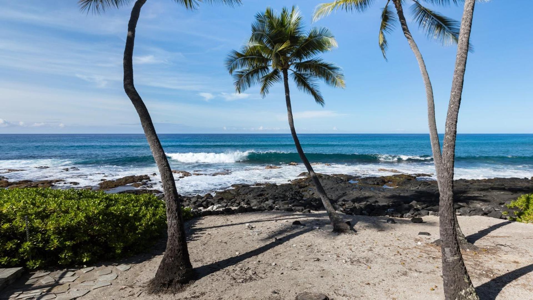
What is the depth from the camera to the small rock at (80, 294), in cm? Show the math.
Opposite edges: (69, 294), (89, 291)
Actual size across the line of sight ≈ 33.8 cm
Apparent size = √((89 - 69)² + (294 - 291)²) = 20 px
Focal length ≈ 290 px
Depth = focal length × actual size / apparent size = 290 × 33.8 / 20 = 490.1 cm
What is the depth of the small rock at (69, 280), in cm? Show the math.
Opposite edges: (59, 280), (77, 277)
Actual size across the line of sight ≈ 34.2 cm
Apparent size = √((77 - 59)² + (280 - 277)²) = 18 px
Depth = focal length × actual size / apparent size = 290 × 34.2 / 18 = 551.0 cm
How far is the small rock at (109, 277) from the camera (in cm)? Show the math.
Opposite edges: (98, 279), (117, 274)
Actual size across the line of sight ≈ 38.1 cm
Apparent size = √((117 - 98)² + (279 - 274)²) = 20 px
Depth = focal length × actual size / apparent size = 290 × 38.1 / 20 = 552.5 cm
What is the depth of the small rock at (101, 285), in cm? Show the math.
Opposite edges: (92, 288), (111, 283)
Actual size across the line of sight ≈ 35.0 cm
Apparent size = √((111 - 92)² + (288 - 283)²) = 20 px
Depth = focal length × actual size / apparent size = 290 × 35.0 / 20 = 507.5 cm
